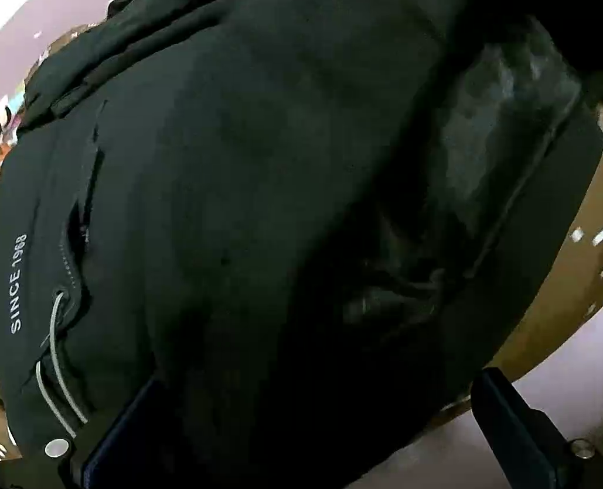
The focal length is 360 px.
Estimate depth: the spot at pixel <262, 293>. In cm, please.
9.8 cm
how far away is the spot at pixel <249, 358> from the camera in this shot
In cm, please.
9.5 cm
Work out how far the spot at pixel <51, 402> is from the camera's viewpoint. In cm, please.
9.7 cm
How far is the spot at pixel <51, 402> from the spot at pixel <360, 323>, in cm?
11.3 cm
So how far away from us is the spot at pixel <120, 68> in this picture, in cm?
24.0 cm
